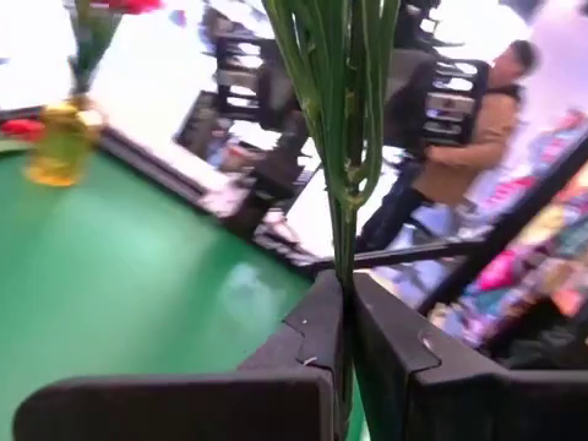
I want to know how far the surface at (151, 114) is from the camera.
Answer:
Maybe 298.1 cm.
How far would I have to move to get from the surface at (10, 50) to the surface at (120, 275) in a straight line?
Answer:
Straight line: 294.0 cm.
Depth reading at the surface at (177, 319)?
Answer:
The depth is 48.2 cm.
is the surface at (466, 120) nearer to camera compared to the surface at (390, 404)
(yes/no)
Answer:
no
Between the surface at (10, 50) and the surface at (130, 312), which is at greater depth?
Answer:
My answer is the surface at (10, 50).
Less than 90 cm from the camera: is that where the surface at (120, 275) is? (yes/no)
Answer:
yes
What distance separates the surface at (151, 114) from the surface at (177, 319)?
Answer:
Around 281.1 cm, point to point.
